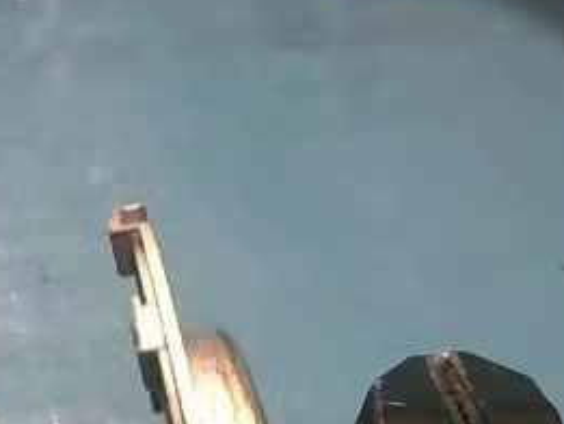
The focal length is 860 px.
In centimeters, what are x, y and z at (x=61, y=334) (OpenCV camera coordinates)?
(-7.0, 3.9, 27.5)

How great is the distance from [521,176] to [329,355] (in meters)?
0.173

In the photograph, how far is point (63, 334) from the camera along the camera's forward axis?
0.275m

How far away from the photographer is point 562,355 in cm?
28.7

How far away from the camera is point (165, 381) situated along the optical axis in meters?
0.115

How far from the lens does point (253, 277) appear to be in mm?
311

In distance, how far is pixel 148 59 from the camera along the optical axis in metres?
0.496

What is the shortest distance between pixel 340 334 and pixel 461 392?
20.7 centimetres

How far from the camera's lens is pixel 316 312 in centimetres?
29.6

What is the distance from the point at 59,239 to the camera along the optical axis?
0.324m

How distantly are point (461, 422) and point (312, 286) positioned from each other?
0.769 ft

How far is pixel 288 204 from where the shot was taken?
36.0 cm

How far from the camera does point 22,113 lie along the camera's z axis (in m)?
0.419

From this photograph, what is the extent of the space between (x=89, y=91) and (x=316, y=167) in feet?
0.436

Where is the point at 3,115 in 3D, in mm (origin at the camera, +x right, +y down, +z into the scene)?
(-131, -45, 417)

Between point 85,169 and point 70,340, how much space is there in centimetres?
11.9

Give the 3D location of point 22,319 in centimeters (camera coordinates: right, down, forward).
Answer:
(-8.4, 3.5, 28.0)
